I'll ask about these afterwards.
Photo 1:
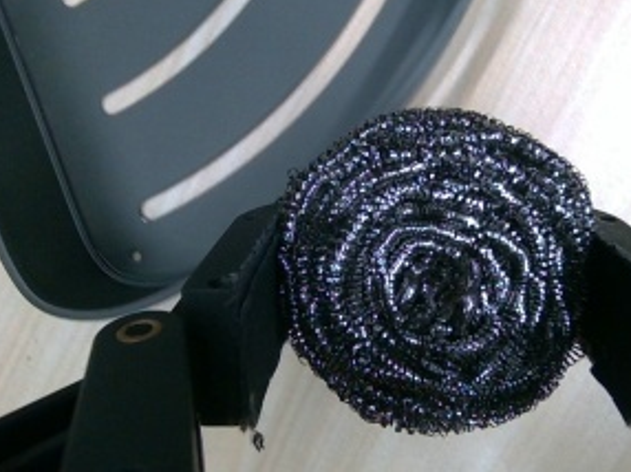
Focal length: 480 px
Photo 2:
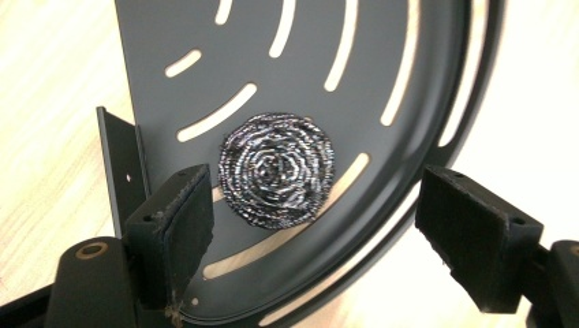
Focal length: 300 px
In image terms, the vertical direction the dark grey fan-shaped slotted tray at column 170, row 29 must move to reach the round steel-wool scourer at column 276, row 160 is down.
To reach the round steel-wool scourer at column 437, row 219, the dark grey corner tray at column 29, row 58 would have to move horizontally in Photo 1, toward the right.
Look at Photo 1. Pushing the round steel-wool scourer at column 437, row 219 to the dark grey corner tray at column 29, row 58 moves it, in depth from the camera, farther
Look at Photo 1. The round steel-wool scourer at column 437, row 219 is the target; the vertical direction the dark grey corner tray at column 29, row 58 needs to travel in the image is down.
